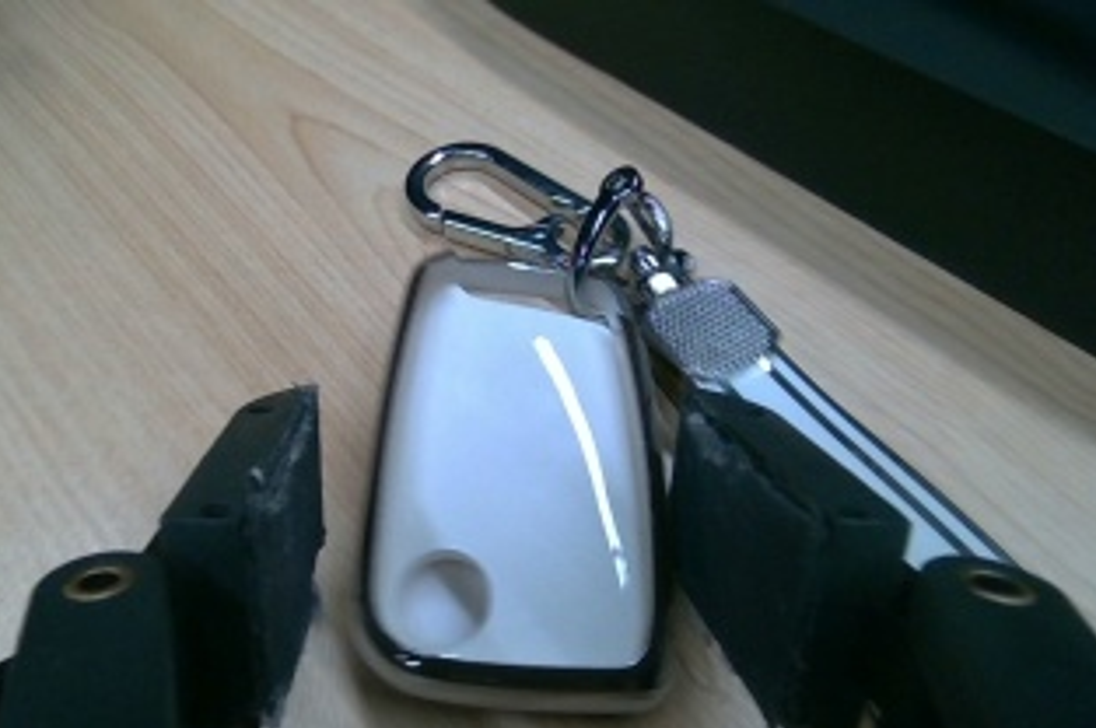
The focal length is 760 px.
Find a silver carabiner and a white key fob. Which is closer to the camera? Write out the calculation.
Silver carabiner: at (533, 243), depth ≈ 13.8 cm
White key fob: at (512, 586), depth ≈ 9.7 cm
Comparison: 9.7 < 13.8
Answer: white key fob
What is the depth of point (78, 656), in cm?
5.8
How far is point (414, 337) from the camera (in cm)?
11.9
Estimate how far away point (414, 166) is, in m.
0.150
